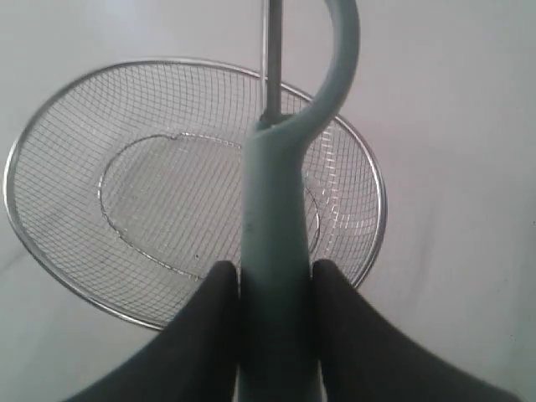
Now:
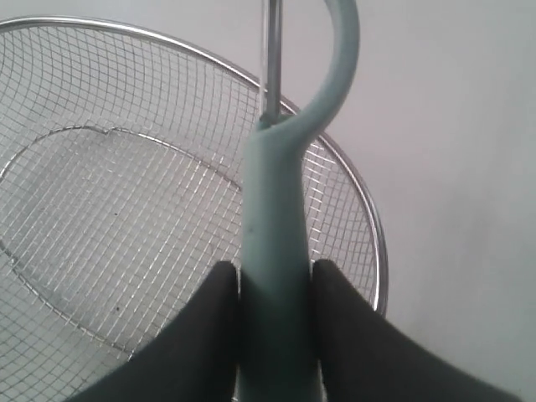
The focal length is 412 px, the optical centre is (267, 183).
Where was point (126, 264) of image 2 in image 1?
[198, 226]
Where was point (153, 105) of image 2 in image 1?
[207, 113]
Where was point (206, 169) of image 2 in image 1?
hidden
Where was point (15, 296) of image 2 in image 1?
[123, 254]
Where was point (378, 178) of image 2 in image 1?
[377, 147]
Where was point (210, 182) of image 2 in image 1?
hidden
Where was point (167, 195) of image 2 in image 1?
[222, 175]
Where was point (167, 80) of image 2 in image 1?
[215, 93]
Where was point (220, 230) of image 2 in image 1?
hidden
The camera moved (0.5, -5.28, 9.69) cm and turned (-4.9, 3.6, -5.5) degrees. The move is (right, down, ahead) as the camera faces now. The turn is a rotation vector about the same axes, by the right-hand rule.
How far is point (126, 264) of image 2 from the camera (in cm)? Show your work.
In image 1: (198, 226)
Lens distortion: small
Corrected for the turn = (198, 226) rotated by (4.9, -3.6, 5.5) degrees = (169, 183)
Parallax in y = 183 - 264 = -81 px
Pixels from centre = 183 - 183 = 0 px
Depth = (focal length · move down - pixels from centre · move ahead) / parallax = (412 · (-5.28) - 0 · 9.69) / (-81) = (-2175.36 - 0) / (-81) = -2175.36 / (-81) = 26.9 cm
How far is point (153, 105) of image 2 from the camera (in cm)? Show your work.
In image 1: (207, 113)
Lens distortion: small
Corrected for the turn = (207, 113) rotated by (4.9, -3.6, 5.5) degrees = (188, 68)
Parallax in y = 68 - 105 = -37 px
Pixels from centre = 68 - 183 = -115 px
Depth = (focal length · move down - pixels from centre · move ahead) / parallax = (412 · (-5.28) - (-115) · 9.69) / (-37) = (-2175.36 - (-1114.35)) / (-37) = -1061.01 / (-37) = 28.7 cm
